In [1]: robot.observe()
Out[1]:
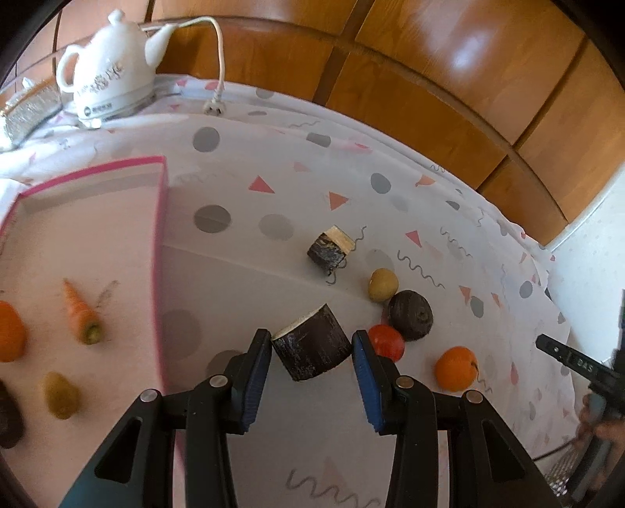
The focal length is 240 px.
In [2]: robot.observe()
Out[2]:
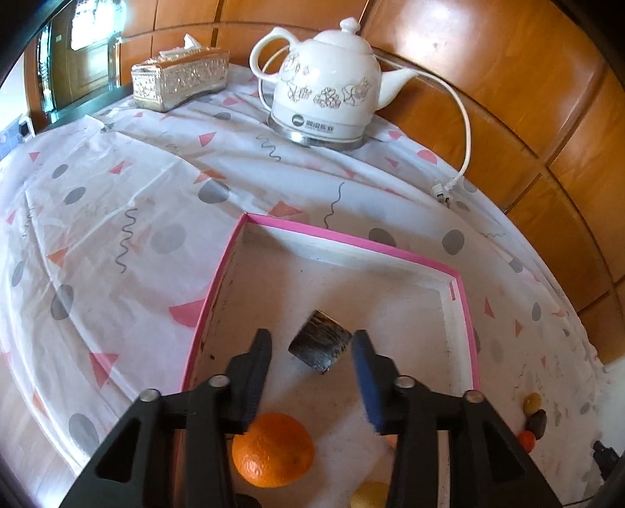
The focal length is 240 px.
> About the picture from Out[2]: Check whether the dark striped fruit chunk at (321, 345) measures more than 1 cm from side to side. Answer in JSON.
{"value": true}
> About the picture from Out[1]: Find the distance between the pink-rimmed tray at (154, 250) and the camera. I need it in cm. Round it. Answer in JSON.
{"value_cm": 12}
